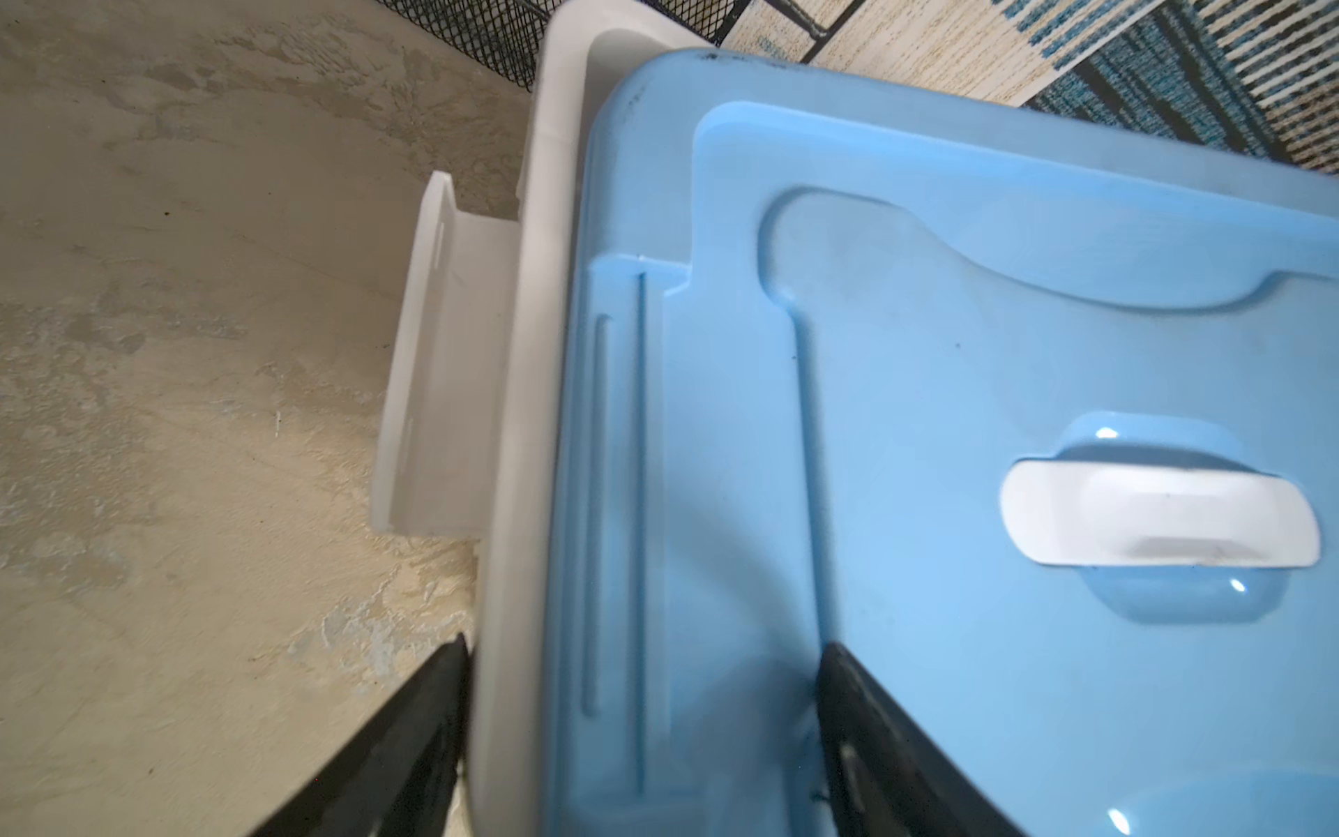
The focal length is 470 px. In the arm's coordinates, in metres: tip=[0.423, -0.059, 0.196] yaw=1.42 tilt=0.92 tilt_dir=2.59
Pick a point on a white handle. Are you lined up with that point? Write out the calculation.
White handle: at (1085, 513)
Where the gripper would land, going straight down: (638, 674)
Gap right in the image: about 0.122 m
Gap up in the image: about 0.033 m
Image right, in the arm's axes = (cos(yaw), sin(yaw)) = (cos(1.42), sin(1.42)) = (0.150, 0.989)
Image up, in the arm's axes = (-sin(yaw), cos(yaw)) = (-0.989, 0.150)
Move = gap right * image right + gap up * image up = 0.122 * (0.150, 0.989) + 0.033 * (-0.989, 0.150) = (-0.014, 0.126) m
Goal = tip + move = (0.423, -0.059) + (-0.014, 0.126) = (0.409, 0.067) m
Distance to move = sqrt((-0.014)^2 + 0.126^2) = 0.127 m
Lined up (within 0.02 m)? 0.127 >= 0.02, so no
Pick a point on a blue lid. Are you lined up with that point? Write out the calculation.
Blue lid: at (895, 289)
Where the gripper would land, going straight down: (638, 674)
Gap right in the image: about 0.067 m
Gap up in the image: about 0.088 m
Image right, in the arm's axes = (cos(yaw), sin(yaw)) = (cos(1.42), sin(1.42)) = (0.150, 0.989)
Image up, in the arm's axes = (-sin(yaw), cos(yaw)) = (-0.989, 0.150)
Move = gap right * image right + gap up * image up = 0.067 * (0.150, 0.989) + 0.088 * (-0.989, 0.150) = (-0.077, 0.079) m
Goal = tip + move = (0.423, -0.059) + (-0.077, 0.079) = (0.346, 0.020) m
Distance to move = sqrt((-0.077)^2 + 0.079^2) = 0.110 m
Lined up (within 0.02 m)? 0.110 >= 0.02, so no
